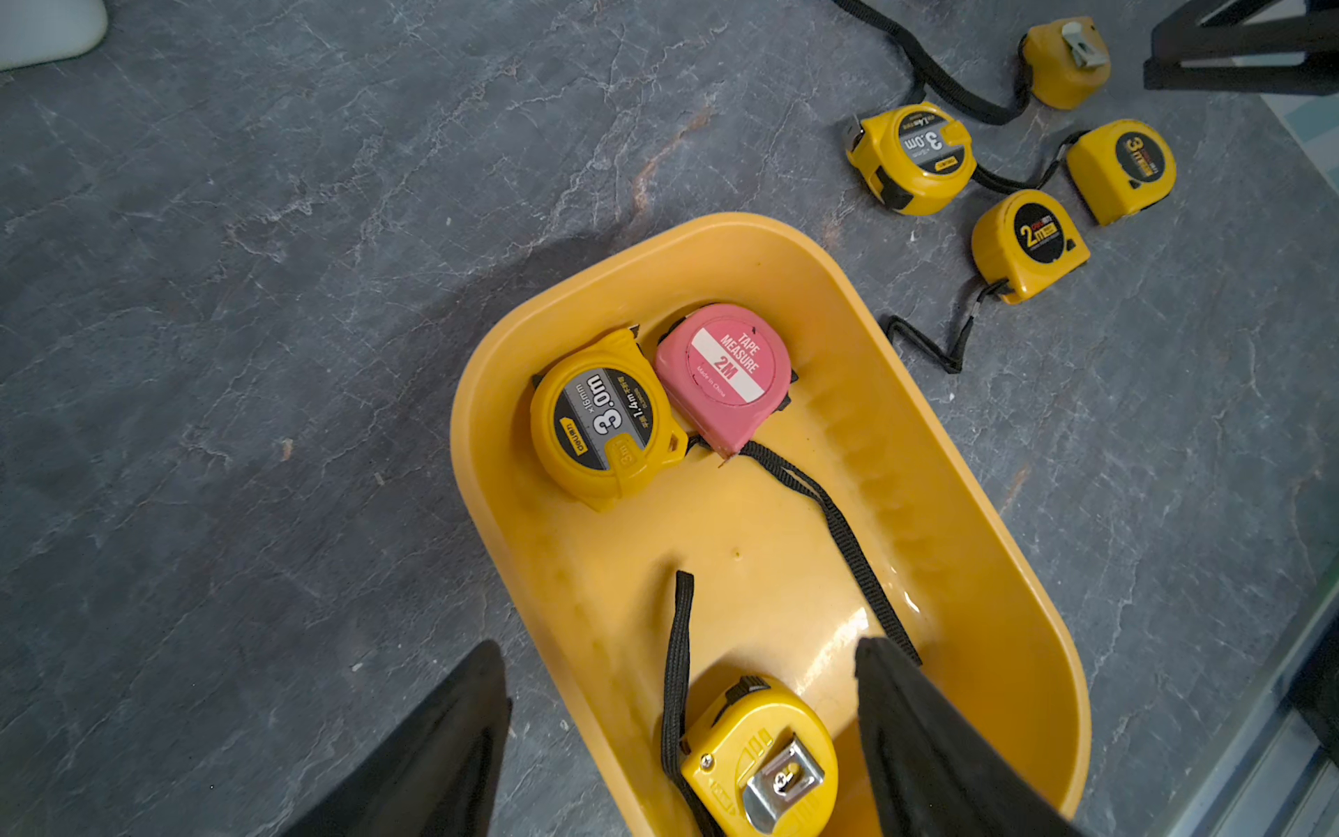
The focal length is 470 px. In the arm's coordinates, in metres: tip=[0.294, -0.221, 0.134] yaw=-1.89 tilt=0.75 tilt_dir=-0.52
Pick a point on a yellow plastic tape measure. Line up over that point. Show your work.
Yellow plastic tape measure: pixel (607, 434)
Going straight down, the gripper lands at: (626, 600)
Error right in the picture: about -0.012 m
Error up in the picture: about 0.062 m
Picture right, in the arm's axes = (cos(yaw), sin(yaw)) = (cos(-1.89), sin(-1.89)) = (-0.314, -0.949)
Picture up, in the arm's axes = (-sin(yaw), cos(yaw)) = (0.949, -0.314)
Move = error right * picture right + error up * picture up = -0.012 * (-0.314, -0.949) + 0.062 * (0.949, -0.314) = (0.063, -0.008) m
New position = tip + move = (0.294, -0.221) + (0.063, -0.008) = (0.357, -0.229) m
Length of the move = sqrt(0.063^2 + (-0.008)^2) = 0.064 m
Lined up already (within 0.02 m)? 0.064 >= 0.02, so no
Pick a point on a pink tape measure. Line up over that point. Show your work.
Pink tape measure: pixel (722, 358)
Going straight down, the gripper lands at: (626, 600)
Error right in the picture: about 0.040 m
Error up in the picture: about 0.100 m
Picture right, in the arm's axes = (cos(yaw), sin(yaw)) = (cos(-1.89), sin(-1.89)) = (-0.314, -0.949)
Picture up, in the arm's axes = (-sin(yaw), cos(yaw)) = (0.949, -0.314)
Move = error right * picture right + error up * picture up = 0.040 * (-0.314, -0.949) + 0.100 * (0.949, -0.314) = (0.082, -0.069) m
New position = tip + move = (0.294, -0.221) + (0.082, -0.069) = (0.376, -0.290) m
Length of the move = sqrt(0.082^2 + (-0.069)^2) = 0.107 m
Lined up already (within 0.02 m)? 0.107 >= 0.02, so no
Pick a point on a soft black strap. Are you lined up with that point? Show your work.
Soft black strap: pixel (792, 478)
Going straight down, the gripper lands at: (626, 600)
Error right in the picture: about 0.080 m
Error up in the picture: about 0.052 m
Picture right, in the arm's axes = (cos(yaw), sin(yaw)) = (cos(-1.89), sin(-1.89)) = (-0.314, -0.949)
Picture up, in the arm's axes = (-sin(yaw), cos(yaw)) = (0.949, -0.314)
Move = error right * picture right + error up * picture up = 0.080 * (-0.314, -0.949) + 0.052 * (0.949, -0.314) = (0.024, -0.092) m
New position = tip + move = (0.294, -0.221) + (0.024, -0.092) = (0.318, -0.313) m
Length of the move = sqrt(0.024^2 + (-0.092)^2) = 0.095 m
Lined up (within 0.02 m)? 0.095 >= 0.02, so no
